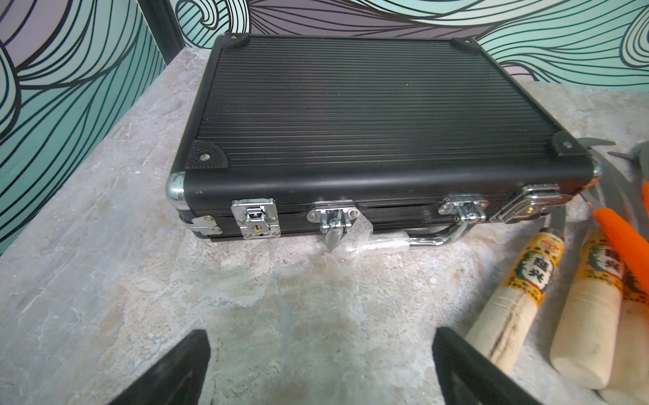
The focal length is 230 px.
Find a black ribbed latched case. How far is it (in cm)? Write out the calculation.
Position in the image: (388, 125)
Edges: (182, 139), (554, 120)
Apparent size = √((554 - 182)² + (139 - 120)²) = 372 px
True size ≈ 28.7 cm
Depth = focal length × true size / apparent size = 230 × 28.7 / 372 = 17.7 cm
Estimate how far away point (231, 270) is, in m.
0.170
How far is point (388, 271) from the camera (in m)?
0.176
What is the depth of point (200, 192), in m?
0.132
